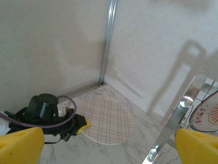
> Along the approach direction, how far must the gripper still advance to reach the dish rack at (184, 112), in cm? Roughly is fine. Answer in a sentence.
Along the tool axis, the dish rack at (184, 112) sits beyond the tool tip by 15 centimetres.
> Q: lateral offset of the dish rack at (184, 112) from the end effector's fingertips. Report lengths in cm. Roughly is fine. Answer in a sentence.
Lining my fingers up with the dish rack at (184, 112) takes a sideways move of 15 centimetres to the right.
